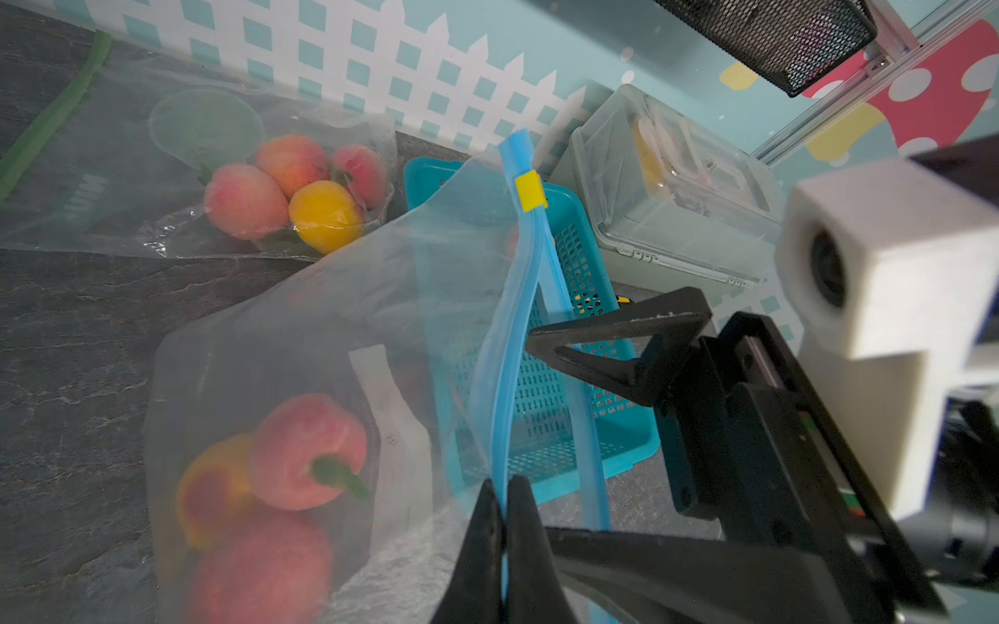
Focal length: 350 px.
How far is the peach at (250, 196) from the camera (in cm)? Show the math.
Physical size ≈ 6.8 cm
Opposite edges: (229, 234), (264, 173)
Size in the image = √((264 − 229)² + (234 − 173)²) = 70 px
Depth = focal length × physical size ÷ size in the image = 350 × 6.8 ÷ 70 = 34.0 cm
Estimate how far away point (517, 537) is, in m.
0.073
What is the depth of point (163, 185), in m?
0.359
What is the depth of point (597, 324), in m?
0.149
